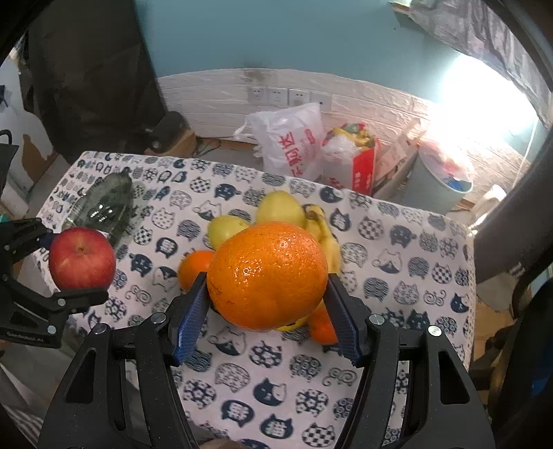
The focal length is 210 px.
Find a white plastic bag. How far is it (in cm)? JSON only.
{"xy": [290, 134], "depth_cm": 70.1}
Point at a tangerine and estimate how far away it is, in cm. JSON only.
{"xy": [268, 276], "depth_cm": 8.8}
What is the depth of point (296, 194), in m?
0.350
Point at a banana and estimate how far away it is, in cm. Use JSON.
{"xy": [314, 212], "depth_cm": 27.9}
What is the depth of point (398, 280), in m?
0.271
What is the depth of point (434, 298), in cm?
23.7
